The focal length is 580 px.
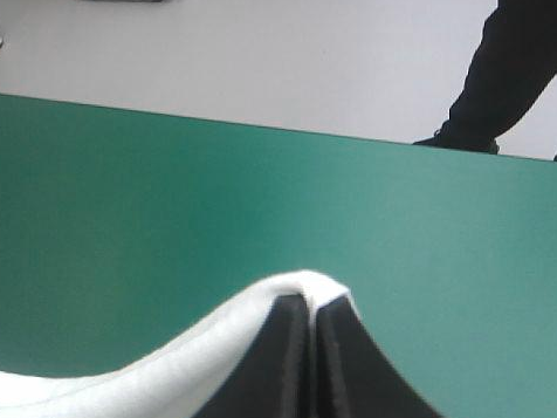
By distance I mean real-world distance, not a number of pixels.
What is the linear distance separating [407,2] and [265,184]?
1.763 meters

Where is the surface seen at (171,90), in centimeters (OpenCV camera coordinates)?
(-36.6, -40.5, 197.8)

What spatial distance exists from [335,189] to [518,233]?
7.91 inches

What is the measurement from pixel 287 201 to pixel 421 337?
211mm

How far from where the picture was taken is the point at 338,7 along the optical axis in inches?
86.57

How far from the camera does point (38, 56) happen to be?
2.153 m

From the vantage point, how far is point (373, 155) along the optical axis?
0.684m

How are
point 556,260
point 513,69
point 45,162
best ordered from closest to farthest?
point 556,260 < point 45,162 < point 513,69

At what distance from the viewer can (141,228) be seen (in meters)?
0.650

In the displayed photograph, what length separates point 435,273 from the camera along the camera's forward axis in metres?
0.580

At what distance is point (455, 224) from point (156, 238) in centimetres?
32.4

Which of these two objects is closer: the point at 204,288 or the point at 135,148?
the point at 204,288

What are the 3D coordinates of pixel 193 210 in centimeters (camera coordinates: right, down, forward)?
(-9.6, 0.1, 66.0)

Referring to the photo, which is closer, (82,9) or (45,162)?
(45,162)

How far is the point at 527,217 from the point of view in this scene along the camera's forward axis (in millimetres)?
608

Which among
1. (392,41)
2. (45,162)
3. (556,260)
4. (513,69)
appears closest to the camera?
(556,260)

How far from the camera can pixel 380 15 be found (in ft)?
7.041

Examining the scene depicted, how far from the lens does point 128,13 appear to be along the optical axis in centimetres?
228.4

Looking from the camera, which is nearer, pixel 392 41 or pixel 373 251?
pixel 373 251

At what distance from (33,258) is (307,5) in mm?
1838

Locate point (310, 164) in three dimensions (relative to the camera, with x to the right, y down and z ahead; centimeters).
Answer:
(3.8, -5.3, 68.5)

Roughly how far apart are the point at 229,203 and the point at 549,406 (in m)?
0.374

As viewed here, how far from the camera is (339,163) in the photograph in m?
0.682
